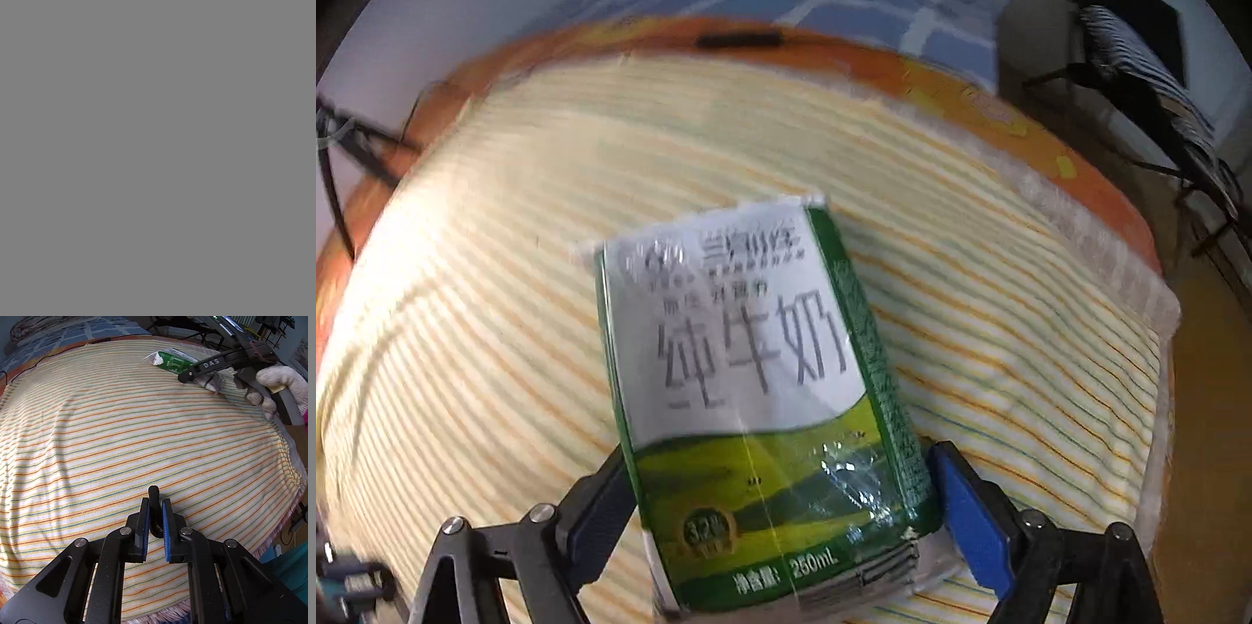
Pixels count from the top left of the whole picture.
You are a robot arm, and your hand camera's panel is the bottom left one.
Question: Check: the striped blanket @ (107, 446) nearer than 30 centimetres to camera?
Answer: yes

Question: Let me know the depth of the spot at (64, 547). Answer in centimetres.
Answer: 10.3 centimetres

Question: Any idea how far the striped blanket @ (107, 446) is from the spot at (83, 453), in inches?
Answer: 1.0 inches

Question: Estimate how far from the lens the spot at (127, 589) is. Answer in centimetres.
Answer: 10.0 centimetres

